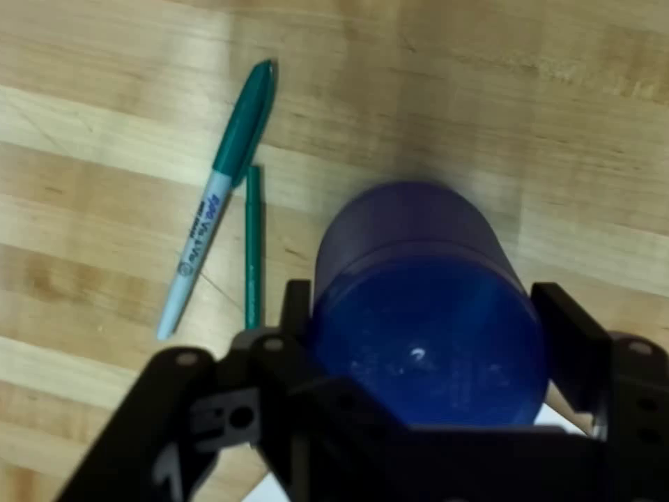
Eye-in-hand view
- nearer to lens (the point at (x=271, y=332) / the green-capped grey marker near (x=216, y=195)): point at (x=271, y=332)
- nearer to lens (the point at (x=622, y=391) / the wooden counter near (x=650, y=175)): point at (x=622, y=391)
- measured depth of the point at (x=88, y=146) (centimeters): 24.2
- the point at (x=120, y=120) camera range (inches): 9.3
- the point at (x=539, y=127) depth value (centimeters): 21.9
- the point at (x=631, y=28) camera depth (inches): 8.1
